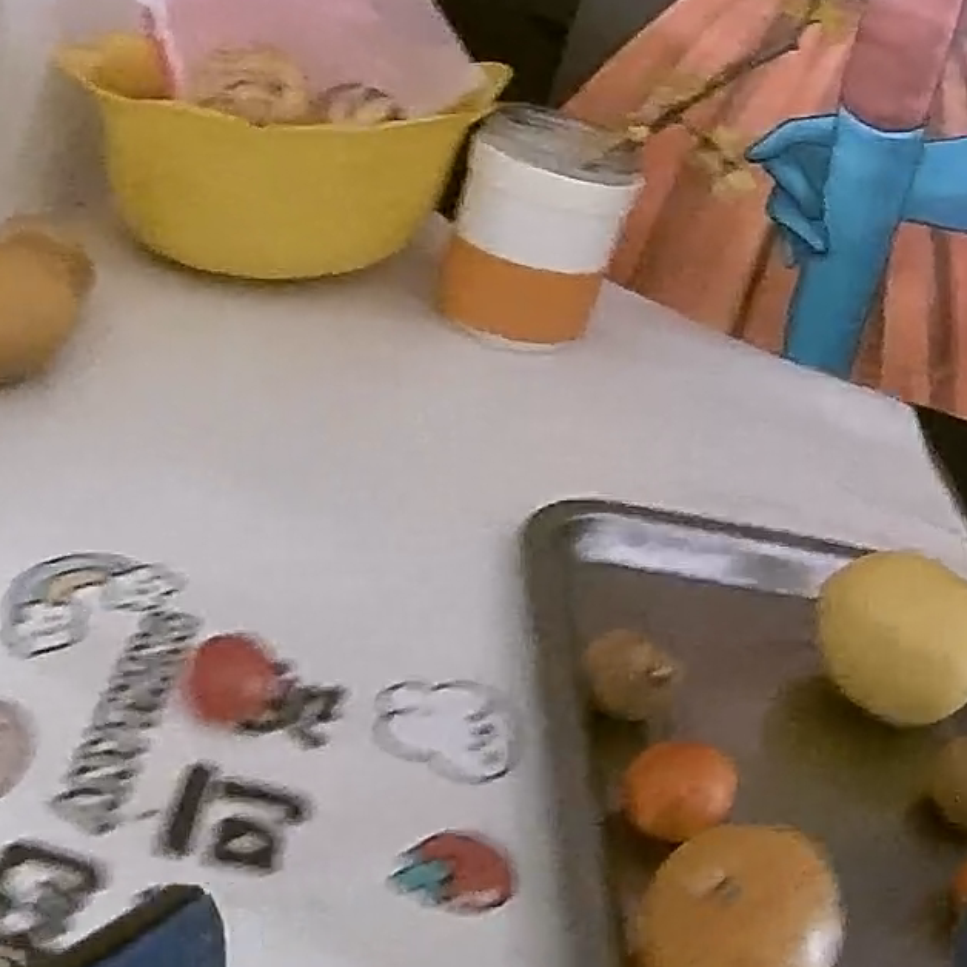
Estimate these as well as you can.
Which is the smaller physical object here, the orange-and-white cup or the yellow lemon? The yellow lemon.
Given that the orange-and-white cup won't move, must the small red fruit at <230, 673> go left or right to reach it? Right.
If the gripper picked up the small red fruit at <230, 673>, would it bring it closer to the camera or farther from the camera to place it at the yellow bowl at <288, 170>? Farther.
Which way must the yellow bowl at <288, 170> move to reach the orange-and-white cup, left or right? Right.
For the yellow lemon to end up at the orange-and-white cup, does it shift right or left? Left.
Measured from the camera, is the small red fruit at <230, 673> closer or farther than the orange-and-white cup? Closer.
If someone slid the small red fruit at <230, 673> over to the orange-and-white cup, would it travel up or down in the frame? Up.
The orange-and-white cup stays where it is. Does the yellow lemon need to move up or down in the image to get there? Up.
